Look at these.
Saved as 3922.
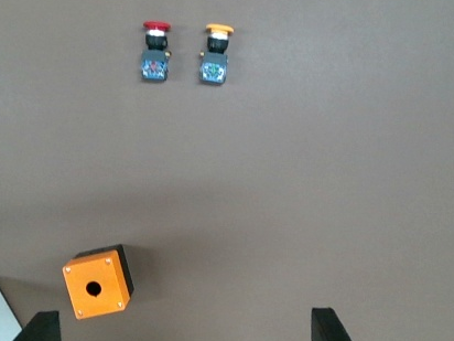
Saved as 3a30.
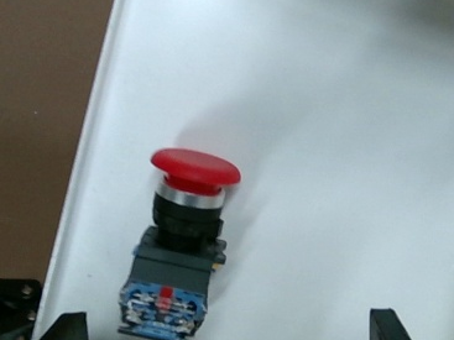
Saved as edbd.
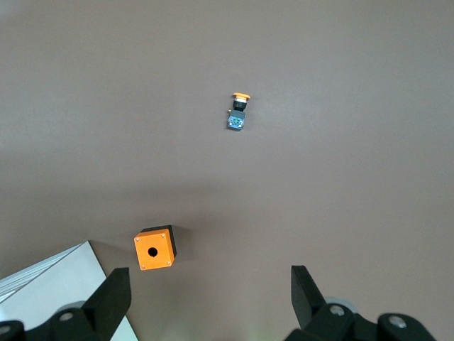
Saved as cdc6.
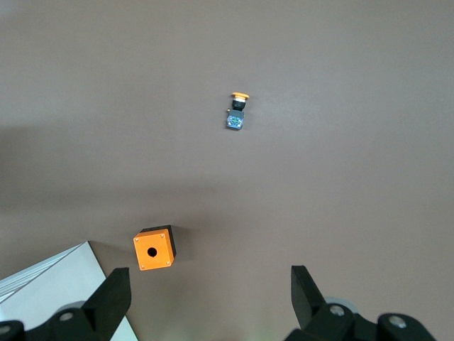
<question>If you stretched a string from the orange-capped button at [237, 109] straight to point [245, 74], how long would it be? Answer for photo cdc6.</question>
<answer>Best guess: 3.3 in.</answer>
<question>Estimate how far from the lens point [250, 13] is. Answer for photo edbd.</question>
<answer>Looks like 23.8 in.</answer>
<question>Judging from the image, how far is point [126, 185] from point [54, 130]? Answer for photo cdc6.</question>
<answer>It's about 8.4 in.</answer>
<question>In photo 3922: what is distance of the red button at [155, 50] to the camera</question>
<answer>Roughly 23.3 in from the viewpoint.</answer>
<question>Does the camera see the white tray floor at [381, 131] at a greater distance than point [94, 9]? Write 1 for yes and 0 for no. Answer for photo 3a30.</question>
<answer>0</answer>
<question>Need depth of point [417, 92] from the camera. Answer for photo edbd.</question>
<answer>Depth: 24.4 in.</answer>
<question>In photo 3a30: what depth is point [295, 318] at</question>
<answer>Its depth is about 9.8 in.</answer>
